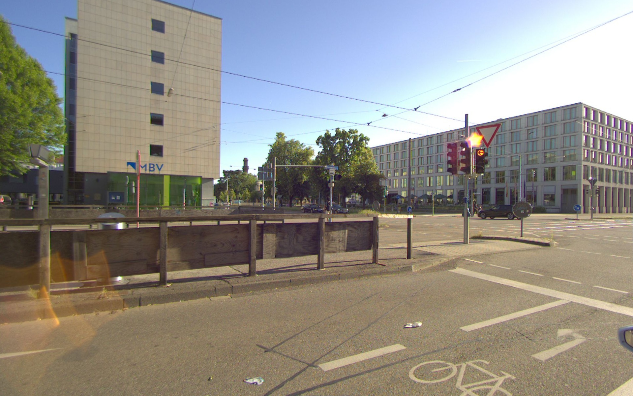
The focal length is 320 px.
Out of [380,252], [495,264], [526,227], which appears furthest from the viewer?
[526,227]

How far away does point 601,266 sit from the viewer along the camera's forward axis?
7696mm

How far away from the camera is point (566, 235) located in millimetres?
14199

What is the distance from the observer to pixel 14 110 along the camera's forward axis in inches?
877

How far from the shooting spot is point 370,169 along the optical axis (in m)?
58.1

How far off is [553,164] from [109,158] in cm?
8508

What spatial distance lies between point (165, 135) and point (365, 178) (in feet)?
117

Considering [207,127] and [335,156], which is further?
[335,156]

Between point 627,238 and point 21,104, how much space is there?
120 feet

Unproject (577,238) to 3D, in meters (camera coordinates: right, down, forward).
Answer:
(10.44, 1.48, 13.13)

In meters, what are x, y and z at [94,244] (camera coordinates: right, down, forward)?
(-3.20, 0.60, 4.62)

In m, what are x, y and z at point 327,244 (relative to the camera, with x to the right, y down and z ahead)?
(0.18, 0.87, 6.66)

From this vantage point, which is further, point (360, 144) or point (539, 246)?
point (360, 144)

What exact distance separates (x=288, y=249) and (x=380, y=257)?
265 centimetres

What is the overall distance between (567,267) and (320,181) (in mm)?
64214

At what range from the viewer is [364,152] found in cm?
5936

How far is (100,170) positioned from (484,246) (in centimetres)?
3636

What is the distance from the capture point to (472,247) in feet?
33.2

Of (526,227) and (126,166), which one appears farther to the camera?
(126,166)

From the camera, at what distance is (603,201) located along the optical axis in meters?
77.6

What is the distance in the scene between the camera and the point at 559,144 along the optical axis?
72.8 metres

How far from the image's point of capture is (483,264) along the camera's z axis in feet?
25.3

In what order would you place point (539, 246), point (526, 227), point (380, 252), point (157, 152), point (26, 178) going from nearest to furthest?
1. point (380, 252)
2. point (539, 246)
3. point (526, 227)
4. point (157, 152)
5. point (26, 178)
